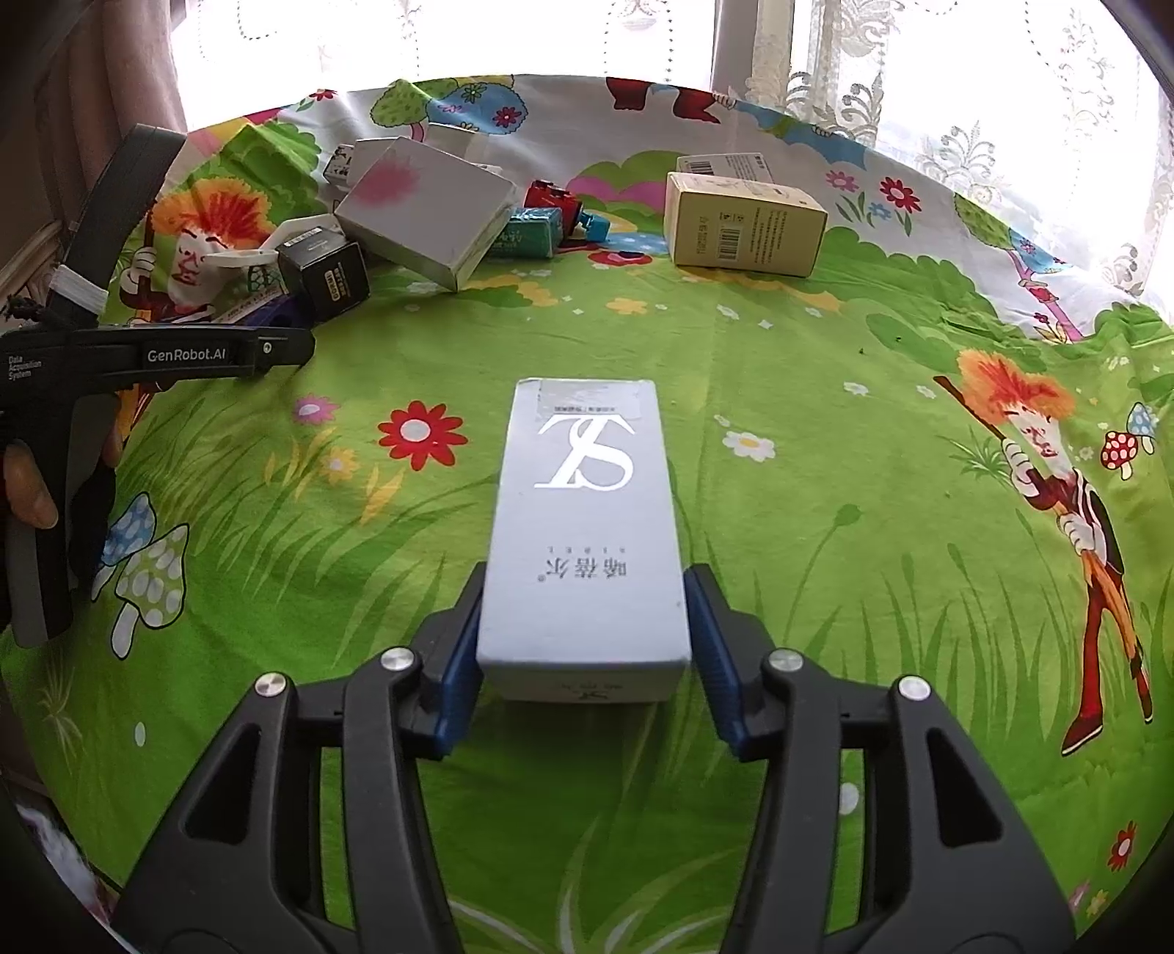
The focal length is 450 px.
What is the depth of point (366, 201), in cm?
20.2
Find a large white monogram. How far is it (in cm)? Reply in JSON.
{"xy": [585, 432], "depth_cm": 11.8}
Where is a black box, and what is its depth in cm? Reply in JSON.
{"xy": [323, 269], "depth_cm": 20.8}
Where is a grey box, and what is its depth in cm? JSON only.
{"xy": [585, 594], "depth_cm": 8.9}
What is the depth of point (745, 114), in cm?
30.2
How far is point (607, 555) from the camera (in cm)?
9.5
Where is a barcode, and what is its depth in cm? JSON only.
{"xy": [727, 240], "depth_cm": 24.7}
